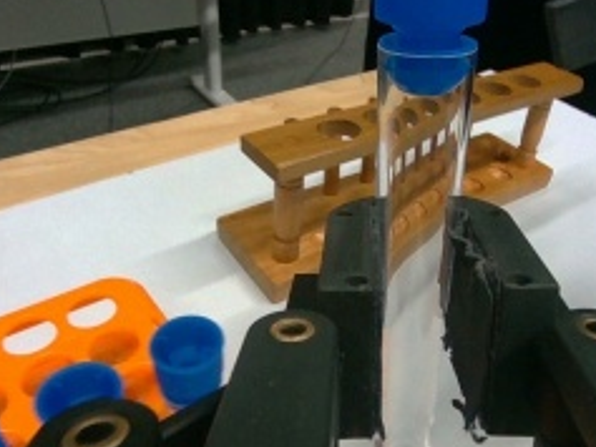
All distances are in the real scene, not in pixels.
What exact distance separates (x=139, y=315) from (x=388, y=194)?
0.552 feet

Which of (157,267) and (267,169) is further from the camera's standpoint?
(157,267)

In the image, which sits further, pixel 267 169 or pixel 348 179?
pixel 348 179

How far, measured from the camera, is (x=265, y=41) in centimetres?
241.2

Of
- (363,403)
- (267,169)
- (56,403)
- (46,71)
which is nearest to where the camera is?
(363,403)

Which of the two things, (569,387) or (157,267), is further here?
(157,267)

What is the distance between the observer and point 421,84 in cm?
6.7

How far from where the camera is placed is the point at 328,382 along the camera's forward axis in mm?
62

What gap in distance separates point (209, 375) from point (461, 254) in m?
0.067

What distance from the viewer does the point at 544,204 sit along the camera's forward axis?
0.377 meters

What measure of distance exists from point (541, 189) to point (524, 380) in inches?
13.94

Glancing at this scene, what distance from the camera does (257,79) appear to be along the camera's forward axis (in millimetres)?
2089

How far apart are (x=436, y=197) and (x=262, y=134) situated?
7.92 inches

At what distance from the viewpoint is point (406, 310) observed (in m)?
0.084

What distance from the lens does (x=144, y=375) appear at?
20.1cm

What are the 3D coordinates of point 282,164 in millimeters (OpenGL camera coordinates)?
(-6, 26, -246)

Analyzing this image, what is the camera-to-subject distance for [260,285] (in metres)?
0.301

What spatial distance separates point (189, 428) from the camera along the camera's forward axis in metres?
0.070

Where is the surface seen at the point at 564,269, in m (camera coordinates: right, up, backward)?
(0.165, -0.029, -0.321)

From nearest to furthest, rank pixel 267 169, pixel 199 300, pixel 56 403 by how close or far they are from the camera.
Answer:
pixel 56 403 < pixel 267 169 < pixel 199 300

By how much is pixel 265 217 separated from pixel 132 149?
0.178 meters

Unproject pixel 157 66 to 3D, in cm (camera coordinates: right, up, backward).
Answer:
(-51.8, 58.8, -211.9)

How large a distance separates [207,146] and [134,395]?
0.986 feet
